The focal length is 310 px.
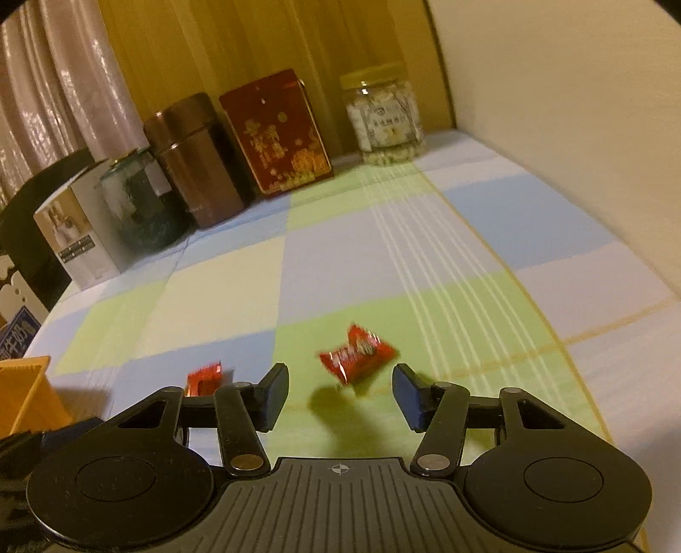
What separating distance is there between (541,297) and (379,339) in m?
0.111

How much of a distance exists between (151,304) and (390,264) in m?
0.283

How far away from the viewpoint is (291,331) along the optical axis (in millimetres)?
229

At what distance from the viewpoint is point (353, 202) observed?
0.355 m

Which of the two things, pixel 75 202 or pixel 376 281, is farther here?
pixel 75 202

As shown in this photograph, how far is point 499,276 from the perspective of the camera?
0.672ft

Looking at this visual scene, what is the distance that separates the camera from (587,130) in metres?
0.184

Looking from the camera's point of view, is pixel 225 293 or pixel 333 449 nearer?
pixel 333 449

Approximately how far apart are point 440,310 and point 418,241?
0.083m

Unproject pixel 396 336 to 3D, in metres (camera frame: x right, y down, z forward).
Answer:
(0.036, 0.026, 0.196)

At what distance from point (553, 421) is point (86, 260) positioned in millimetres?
616

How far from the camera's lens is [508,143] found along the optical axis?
1.094ft

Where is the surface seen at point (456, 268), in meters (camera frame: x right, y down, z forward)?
(0.087, -0.019, 0.224)

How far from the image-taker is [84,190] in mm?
369

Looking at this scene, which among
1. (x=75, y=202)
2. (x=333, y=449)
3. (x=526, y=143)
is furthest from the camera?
(x=75, y=202)

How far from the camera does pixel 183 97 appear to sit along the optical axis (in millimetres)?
400

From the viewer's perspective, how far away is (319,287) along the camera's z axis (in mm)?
258
